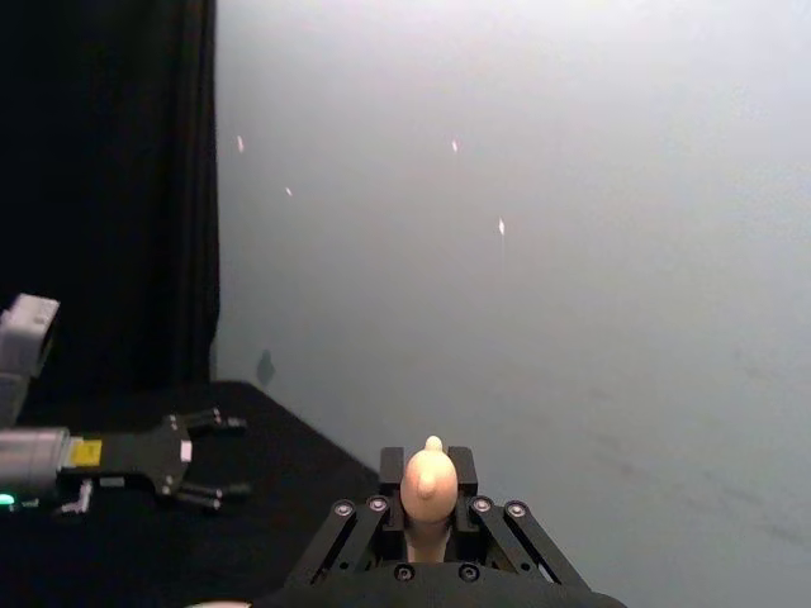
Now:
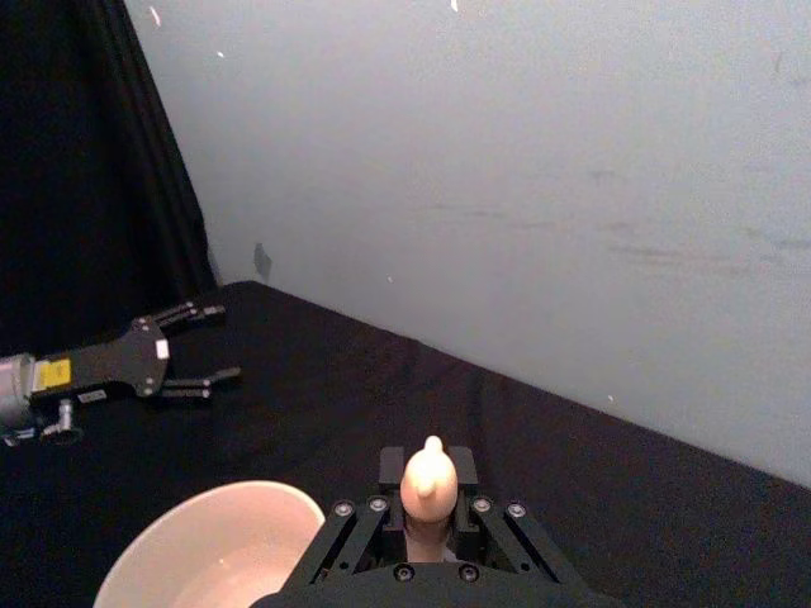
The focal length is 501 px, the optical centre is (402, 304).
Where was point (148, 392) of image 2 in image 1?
[166, 491]
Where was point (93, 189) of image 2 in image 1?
[130, 266]
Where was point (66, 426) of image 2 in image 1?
[83, 507]
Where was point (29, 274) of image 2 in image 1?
hidden
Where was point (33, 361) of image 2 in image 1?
[69, 436]
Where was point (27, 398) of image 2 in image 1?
[57, 471]
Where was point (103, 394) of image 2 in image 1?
[122, 482]
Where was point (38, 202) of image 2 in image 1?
[79, 266]
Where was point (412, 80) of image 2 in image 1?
[452, 269]
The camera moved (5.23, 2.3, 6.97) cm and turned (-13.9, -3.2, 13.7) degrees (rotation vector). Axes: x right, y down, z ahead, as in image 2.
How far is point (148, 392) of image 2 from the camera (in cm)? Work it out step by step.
Match in image 1: (166, 491)
Lens distortion: small
Without the rotation = (166, 491) rotated by (13.9, 3.2, -13.7) degrees = (246, 402)
Shift in x = 246 - 148 = 98 px
Pixels from centre = 246 - 402 = -156 px
Depth = (focal length × move right - pixels from centre × move ahead) / shift = (501 × 5.23 - (-156) × 6.97) / 98 = (2620.23 - (-1087.32)) / 98 = 3707.55 / 98 = 37.8 cm
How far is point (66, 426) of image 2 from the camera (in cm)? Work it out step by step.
Match in image 1: (83, 507)
Lens distortion: small
Without the rotation = (83, 507) rotated by (13.9, 3.2, -13.7) degrees = (180, 431)
Shift in x = 180 - 66 = 114 px
Pixels from centre = 180 - 402 = -222 px
Depth = (focal length × move right - pixels from centre × move ahead) / shift = (501 × 5.23 - (-222) × 6.97) / 114 = (2620.23 - (-1547.34)) / 114 = 4167.57 / 114 = 36.6 cm
